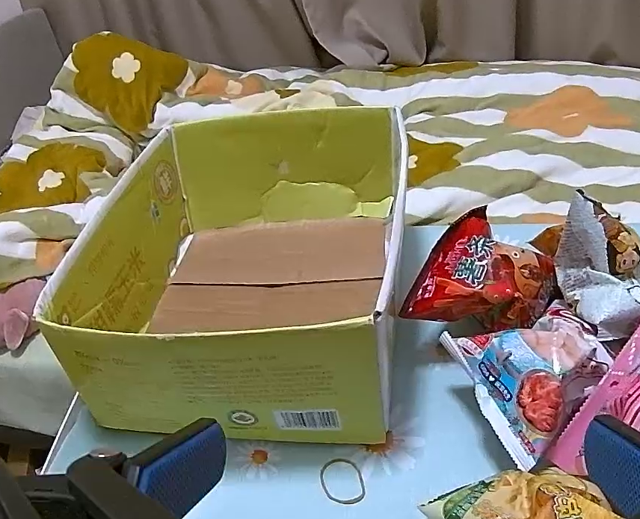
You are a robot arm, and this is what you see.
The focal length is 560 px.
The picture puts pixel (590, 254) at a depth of 36.2 centimeters.
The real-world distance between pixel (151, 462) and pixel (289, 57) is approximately 165.5 centimeters.
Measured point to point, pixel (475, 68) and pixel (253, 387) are 117.4 centimeters apart.
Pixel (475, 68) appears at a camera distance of 128.6 centimeters.
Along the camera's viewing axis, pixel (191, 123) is 57.0 centimeters out.
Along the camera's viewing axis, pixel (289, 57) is 162.5 centimeters out.
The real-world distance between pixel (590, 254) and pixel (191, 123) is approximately 41.2 centimeters.
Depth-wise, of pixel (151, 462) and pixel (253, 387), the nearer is pixel (151, 462).
